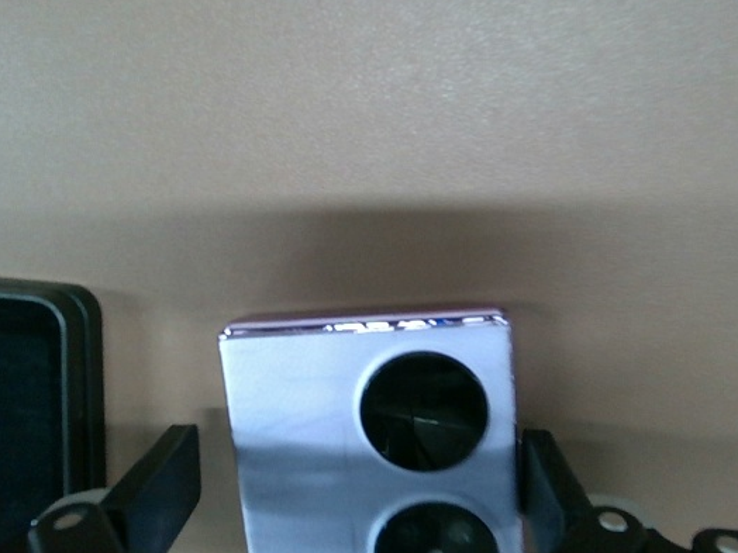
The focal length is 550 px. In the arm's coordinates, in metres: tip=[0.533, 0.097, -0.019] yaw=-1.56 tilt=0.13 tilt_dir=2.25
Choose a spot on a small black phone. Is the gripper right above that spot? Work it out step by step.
Small black phone: pixel (20, 341)
Where the gripper would land: (361, 440)
Offset right in the image ≈ -0.089 m
Offset up in the image ≈ 0.037 m
Image right, in the arm's axes = (cos(yaw), sin(yaw)) = (cos(-1.56), sin(-1.56)) = (0.011, -1.000)
Image up, in the arm's axes = (-sin(yaw), cos(yaw)) = (1.000, 0.011)
Move = offset right × image right + offset up × image up = -0.089 × (0.011, -1.000) + 0.037 × (1.000, 0.011) = (0.036, 0.089) m
Goal = tip + move = (0.533, 0.097) + (0.036, 0.089) = (0.569, 0.186) m
Distance to move = √(0.036² + 0.089²) = 0.096 m
Lined up (within 0.02 m)? 0.096 ≥ 0.02, so no
